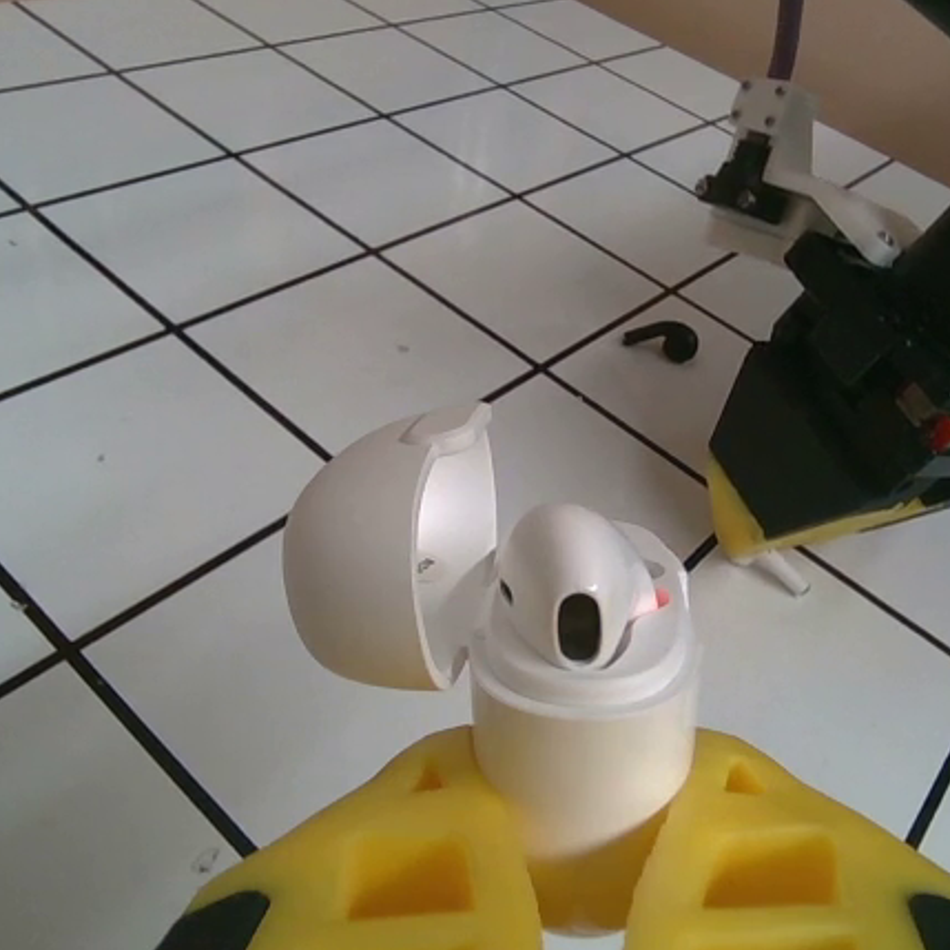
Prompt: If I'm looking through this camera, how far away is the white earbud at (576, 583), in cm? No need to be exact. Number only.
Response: 7

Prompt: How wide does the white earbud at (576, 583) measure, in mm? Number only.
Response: 13

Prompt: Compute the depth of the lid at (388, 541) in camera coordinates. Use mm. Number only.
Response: 74

